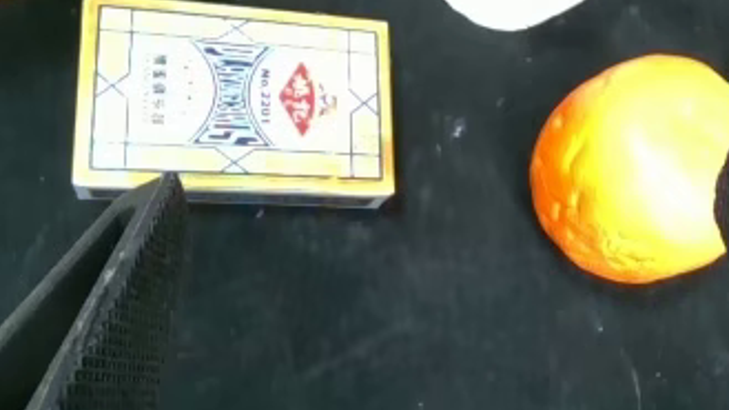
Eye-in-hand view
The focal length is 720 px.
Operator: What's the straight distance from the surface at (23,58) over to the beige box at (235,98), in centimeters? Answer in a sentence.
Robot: A string stretched from the surface at (23,58) to the beige box at (235,98) would measure 6.9cm.
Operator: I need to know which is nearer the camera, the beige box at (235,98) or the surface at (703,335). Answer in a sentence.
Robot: Out of the beige box at (235,98) and the surface at (703,335), closest to the camera is the beige box at (235,98).
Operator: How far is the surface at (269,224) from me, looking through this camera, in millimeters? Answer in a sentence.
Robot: The distance between the lens and the surface at (269,224) is 234mm.
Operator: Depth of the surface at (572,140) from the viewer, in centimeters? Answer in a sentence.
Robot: From the lens, the surface at (572,140) is about 21.4cm away.
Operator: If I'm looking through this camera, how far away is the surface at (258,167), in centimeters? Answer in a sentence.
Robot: In camera coordinates, the surface at (258,167) has a depth of 22.0cm.
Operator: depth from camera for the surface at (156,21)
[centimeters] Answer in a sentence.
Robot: Relative to the camera, the surface at (156,21) sits at a depth of 22.3cm.
